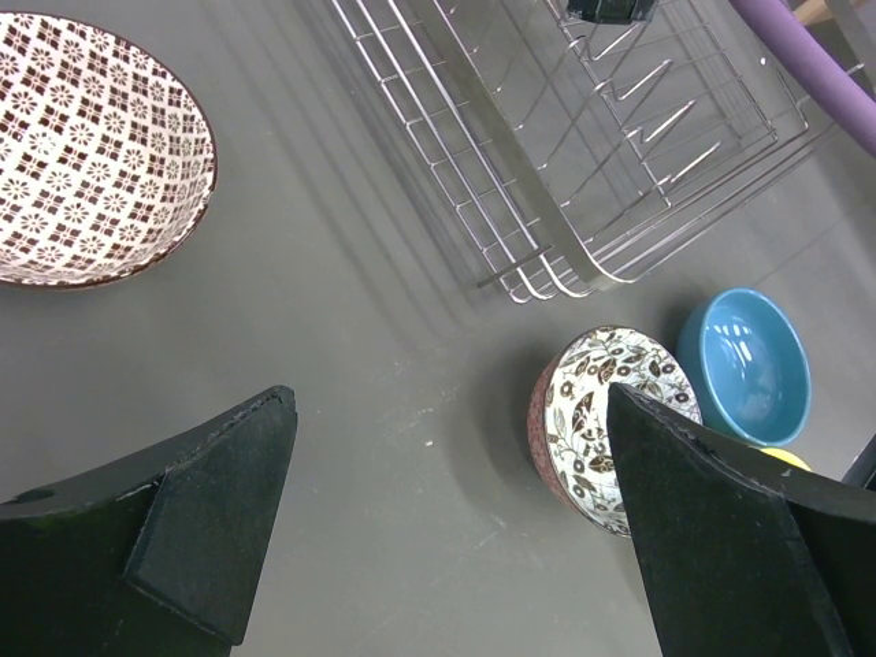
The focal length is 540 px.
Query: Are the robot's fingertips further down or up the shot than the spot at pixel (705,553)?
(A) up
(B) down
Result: A
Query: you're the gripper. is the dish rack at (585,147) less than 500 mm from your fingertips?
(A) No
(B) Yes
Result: B
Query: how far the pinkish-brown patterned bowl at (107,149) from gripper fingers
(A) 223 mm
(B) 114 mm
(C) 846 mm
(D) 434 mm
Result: A
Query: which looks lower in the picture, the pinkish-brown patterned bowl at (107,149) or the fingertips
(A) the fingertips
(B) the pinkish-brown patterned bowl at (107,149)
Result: A
